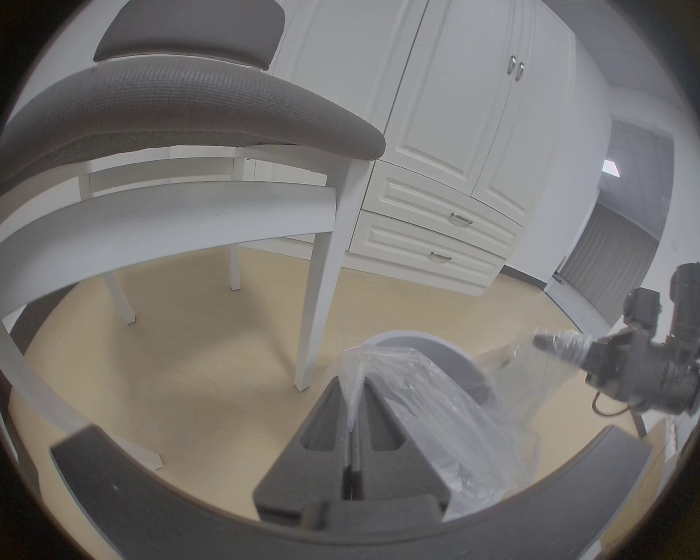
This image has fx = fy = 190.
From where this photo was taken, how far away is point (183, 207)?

75 mm.

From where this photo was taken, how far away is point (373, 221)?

691 mm.

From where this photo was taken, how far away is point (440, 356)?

246 mm.

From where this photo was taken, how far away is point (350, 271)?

811 mm.

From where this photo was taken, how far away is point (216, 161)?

310 mm.

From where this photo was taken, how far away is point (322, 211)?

150 mm.

